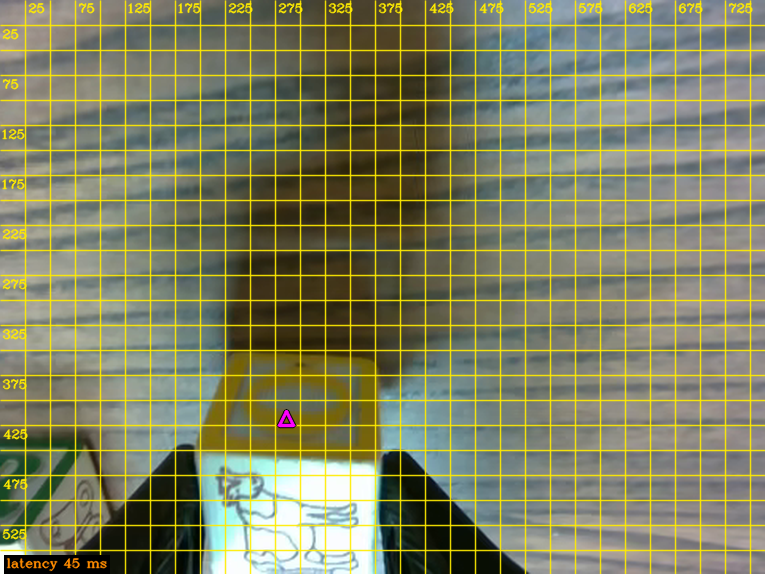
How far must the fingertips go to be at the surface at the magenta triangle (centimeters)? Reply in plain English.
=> 1.5 cm, roughly.
